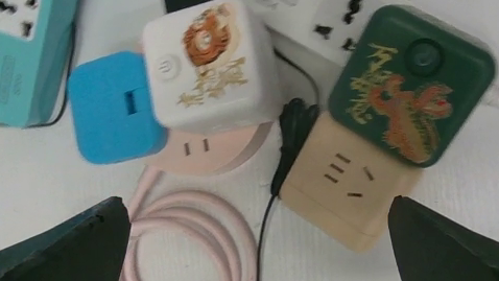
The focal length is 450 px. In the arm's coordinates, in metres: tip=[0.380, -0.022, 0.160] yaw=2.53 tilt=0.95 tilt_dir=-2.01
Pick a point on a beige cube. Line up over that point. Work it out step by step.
Beige cube: pixel (348, 179)
Spot straight below the gripper: (302, 194)
Offset right in the image ≈ 0.024 m
Offset up in the image ≈ 0.007 m
Image right, in the arm's axes = (cos(yaw), sin(yaw)) = (cos(2.53), sin(2.53)) = (-0.819, 0.574)
Image up, in the arm's axes = (-sin(yaw), cos(yaw)) = (-0.574, -0.819)
Move = offset right · image right + offset up · image up = 0.024 · (-0.819, 0.574) + 0.007 · (-0.574, -0.819) = (-0.024, 0.008) m
Goal = tip + move = (0.380, -0.022) + (-0.024, 0.008) = (0.356, -0.014) m
Distance to move = √((-0.024)² + 0.008²) = 0.025 m
Already lined up (within 0.02 m)? 0.025 ≥ 0.02, so no
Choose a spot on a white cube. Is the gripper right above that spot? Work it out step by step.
White cube: pixel (209, 64)
Spot straight below the gripper: (302, 194)
Offset right in the image ≈ -0.039 m
Offset up in the image ≈ 0.063 m
Image right, in the arm's axes = (cos(yaw), sin(yaw)) = (cos(2.53), sin(2.53)) = (-0.819, 0.574)
Image up, in the arm's axes = (-sin(yaw), cos(yaw)) = (-0.574, -0.819)
Move = offset right · image right + offset up · image up = -0.039 · (-0.819, 0.574) + 0.063 · (-0.574, -0.819) = (-0.004, -0.074) m
Goal = tip + move = (0.380, -0.022) + (-0.004, -0.074) = (0.376, -0.096) m
Distance to move = √((-0.004)² + (-0.074)²) = 0.074 m
Lined up (within 0.02 m)? 0.074 ≥ 0.02, so no
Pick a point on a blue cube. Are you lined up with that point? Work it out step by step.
Blue cube: pixel (113, 107)
Spot straight below the gripper: (302, 194)
Offset right in the image ≈ -0.117 m
Offset up in the image ≈ 0.052 m
Image right, in the arm's axes = (cos(yaw), sin(yaw)) = (cos(2.53), sin(2.53)) = (-0.819, 0.574)
Image up, in the arm's axes = (-sin(yaw), cos(yaw)) = (-0.574, -0.819)
Move = offset right · image right + offset up · image up = -0.117 · (-0.819, 0.574) + 0.052 · (-0.574, -0.819) = (0.066, -0.110) m
Goal = tip + move = (0.380, -0.022) + (0.066, -0.110) = (0.446, -0.132) m
Distance to move = √(0.066² + (-0.110)²) = 0.128 m
Lined up (within 0.02 m)? 0.128 ≥ 0.02, so no
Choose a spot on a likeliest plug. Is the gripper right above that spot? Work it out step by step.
Likeliest plug: pixel (296, 121)
Spot straight below the gripper: (302, 194)
Offset right in the image ≈ -0.009 m
Offset up in the image ≈ 0.043 m
Image right, in the arm's axes = (cos(yaw), sin(yaw)) = (cos(2.53), sin(2.53)) = (-0.819, 0.574)
Image up, in the arm's axes = (-sin(yaw), cos(yaw)) = (-0.574, -0.819)
Move = offset right · image right + offset up · image up = -0.009 · (-0.819, 0.574) + 0.043 · (-0.574, -0.819) = (-0.017, -0.040) m
Goal = tip + move = (0.380, -0.022) + (-0.017, -0.040) = (0.363, -0.062) m
Distance to move = √((-0.017)² + (-0.040)²) = 0.043 m
Lined up (within 0.02 m)? 0.043 ≥ 0.02, so no
